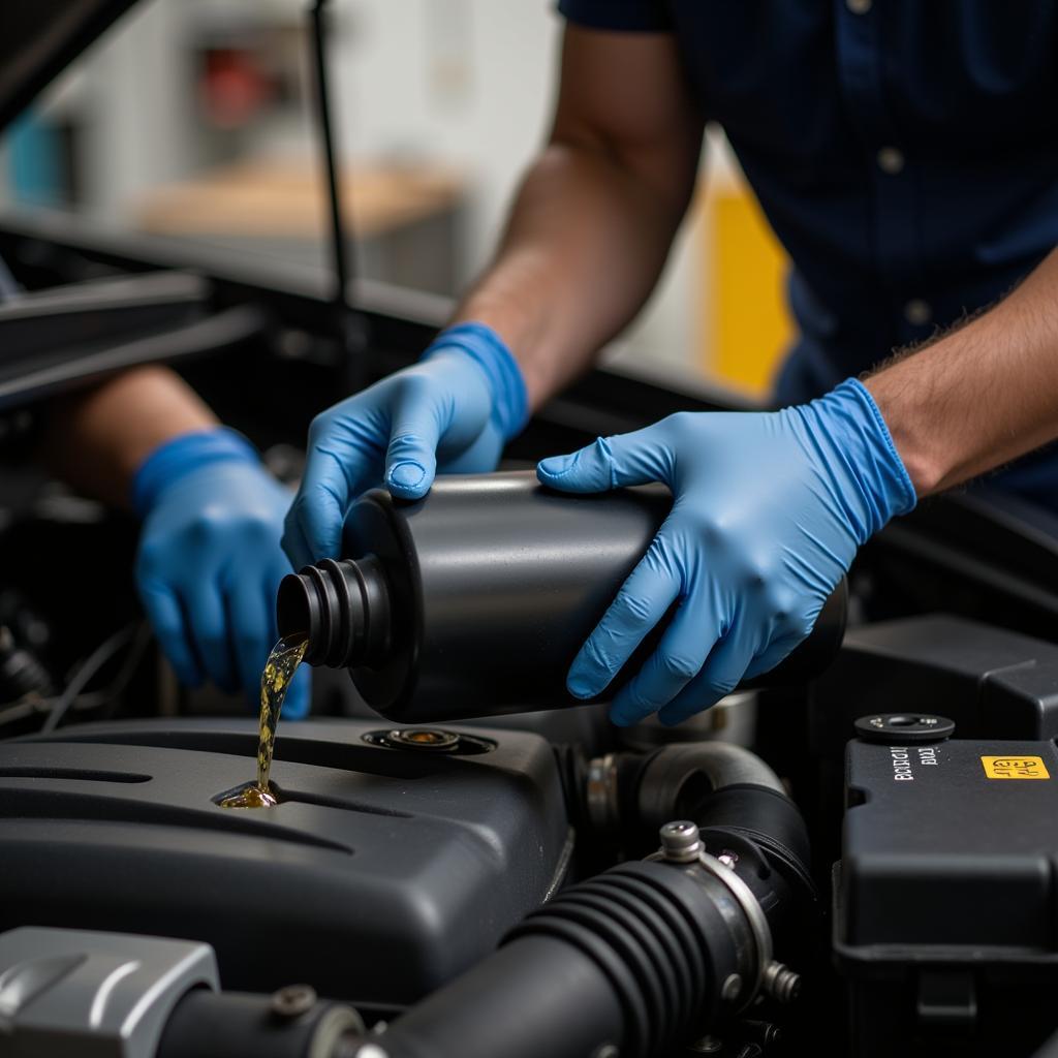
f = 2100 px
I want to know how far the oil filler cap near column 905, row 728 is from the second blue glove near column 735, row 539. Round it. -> approx. 5 inches
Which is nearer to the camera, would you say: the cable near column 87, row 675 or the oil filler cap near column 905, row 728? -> the oil filler cap
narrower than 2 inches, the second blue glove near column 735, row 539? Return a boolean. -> false
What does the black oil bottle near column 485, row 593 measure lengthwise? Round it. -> approx. 10 inches
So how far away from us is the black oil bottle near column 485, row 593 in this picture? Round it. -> approx. 35 inches
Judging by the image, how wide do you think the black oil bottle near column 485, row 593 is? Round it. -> approx. 4 inches
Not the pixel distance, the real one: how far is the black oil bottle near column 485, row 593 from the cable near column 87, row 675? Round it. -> approx. 14 inches
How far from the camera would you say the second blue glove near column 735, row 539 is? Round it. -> approx. 37 inches
